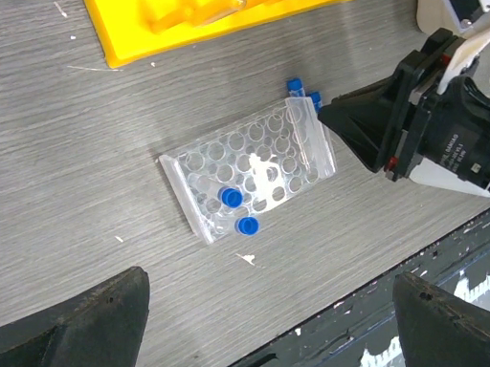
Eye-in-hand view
1. If the yellow rack at [145, 22] were pushed sideways toward the image's nearest edge, would it go right or left?
left
2. In photo terms, if a rope tied to the yellow rack at [145, 22] is pulled leftwards, does the yellow rack at [145, 22] move toward the centre or away from the centre?
away from the centre
